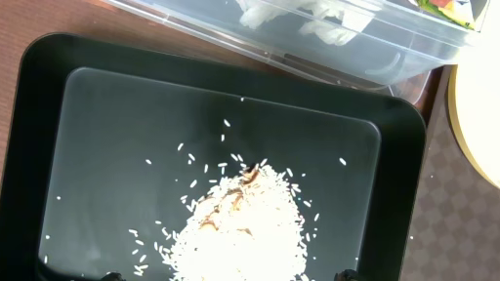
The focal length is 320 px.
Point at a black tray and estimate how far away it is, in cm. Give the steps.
Location: (115, 101)
Opposite edges: (5, 170), (404, 241)
Size in the image = sqrt((404 - 5)**2 + (241 - 170)**2) = 405 px
Physical size ~ 27.3 cm
Depth = focal length * physical size / size in the image = 320 * 27.3 / 405 = 21.6 cm
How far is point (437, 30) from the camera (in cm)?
15.0
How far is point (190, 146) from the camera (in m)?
0.24
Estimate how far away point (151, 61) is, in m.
0.22
